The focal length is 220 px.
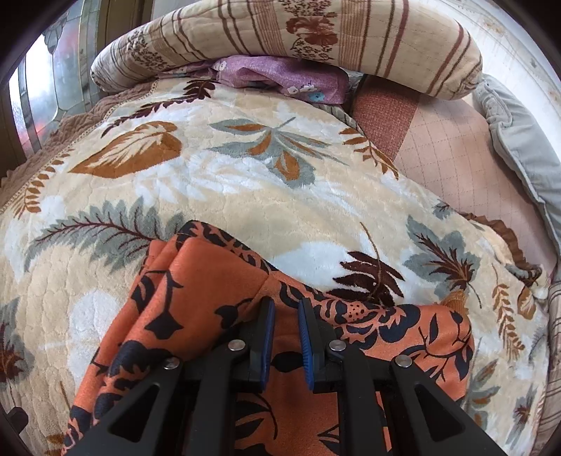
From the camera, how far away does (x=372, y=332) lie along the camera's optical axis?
0.367ft

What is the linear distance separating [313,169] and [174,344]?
8.65 inches

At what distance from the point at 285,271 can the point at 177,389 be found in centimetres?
11.2

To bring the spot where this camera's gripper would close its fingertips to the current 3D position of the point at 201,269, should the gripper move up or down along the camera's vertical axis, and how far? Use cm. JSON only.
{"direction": "up", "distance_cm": 2.6}

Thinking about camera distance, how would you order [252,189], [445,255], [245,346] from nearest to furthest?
[245,346]
[252,189]
[445,255]

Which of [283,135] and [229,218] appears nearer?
[229,218]

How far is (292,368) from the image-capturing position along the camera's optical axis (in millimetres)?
100

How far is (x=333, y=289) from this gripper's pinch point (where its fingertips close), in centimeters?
4.5

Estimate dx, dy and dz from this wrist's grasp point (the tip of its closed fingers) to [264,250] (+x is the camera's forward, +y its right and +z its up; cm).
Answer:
(3.3, -1.6, 3.4)

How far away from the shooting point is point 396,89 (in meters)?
0.255

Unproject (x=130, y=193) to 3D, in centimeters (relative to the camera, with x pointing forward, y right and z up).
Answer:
(15.8, -14.3, 5.0)

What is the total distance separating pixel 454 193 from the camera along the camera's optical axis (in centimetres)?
29.3

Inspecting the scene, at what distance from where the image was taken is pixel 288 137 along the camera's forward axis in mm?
254

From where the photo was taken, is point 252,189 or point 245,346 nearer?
point 245,346

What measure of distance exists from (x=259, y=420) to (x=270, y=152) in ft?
0.813

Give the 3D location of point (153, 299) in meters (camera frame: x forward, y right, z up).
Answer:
(0.082, -0.059, -0.024)

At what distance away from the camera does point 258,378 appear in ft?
0.213

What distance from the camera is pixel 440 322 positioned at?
0.369 ft

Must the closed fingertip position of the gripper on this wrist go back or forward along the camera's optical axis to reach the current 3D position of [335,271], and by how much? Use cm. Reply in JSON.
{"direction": "forward", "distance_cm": 3.5}

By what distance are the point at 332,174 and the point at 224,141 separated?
5.26 inches

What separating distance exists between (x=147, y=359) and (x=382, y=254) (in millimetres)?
198

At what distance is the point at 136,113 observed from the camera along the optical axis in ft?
0.783

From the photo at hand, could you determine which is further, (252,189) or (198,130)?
(198,130)

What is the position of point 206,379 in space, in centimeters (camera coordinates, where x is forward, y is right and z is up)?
(5.8, -2.6, -4.3)

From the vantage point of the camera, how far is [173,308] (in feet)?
0.267

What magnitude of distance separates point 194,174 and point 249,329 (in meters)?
0.160

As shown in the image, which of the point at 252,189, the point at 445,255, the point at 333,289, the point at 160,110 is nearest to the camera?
the point at 333,289
